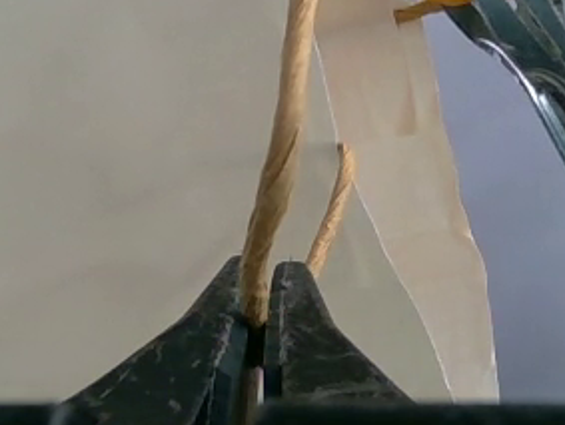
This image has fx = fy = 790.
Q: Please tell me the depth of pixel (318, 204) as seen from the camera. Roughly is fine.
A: Its depth is about 0.19 m.
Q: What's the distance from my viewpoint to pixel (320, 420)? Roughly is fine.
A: Close to 0.03 m.
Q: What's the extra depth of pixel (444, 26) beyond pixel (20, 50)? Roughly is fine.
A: About 0.60 m further away.
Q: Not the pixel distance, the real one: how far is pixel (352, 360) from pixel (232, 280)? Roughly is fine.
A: Roughly 0.04 m in a straight line.
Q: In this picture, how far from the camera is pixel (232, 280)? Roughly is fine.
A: That's 0.13 m.
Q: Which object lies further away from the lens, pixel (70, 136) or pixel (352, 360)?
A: That would be pixel (70, 136).
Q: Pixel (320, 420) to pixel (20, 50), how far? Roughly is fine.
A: Straight line: 0.17 m.
